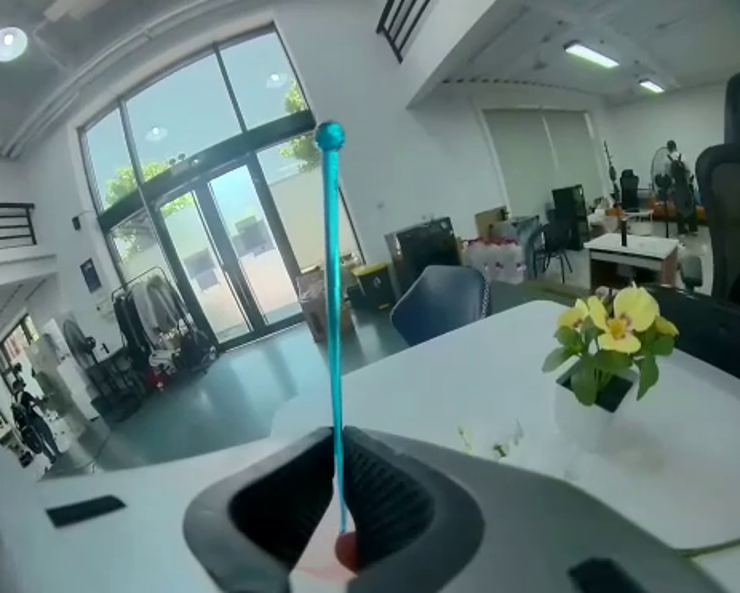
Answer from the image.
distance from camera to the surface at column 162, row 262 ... 263.2cm
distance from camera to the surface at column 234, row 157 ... 262.5cm
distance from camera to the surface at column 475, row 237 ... 329.9cm
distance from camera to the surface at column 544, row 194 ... 349.6cm
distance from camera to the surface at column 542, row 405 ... 24.1cm
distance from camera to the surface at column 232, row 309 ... 303.0cm
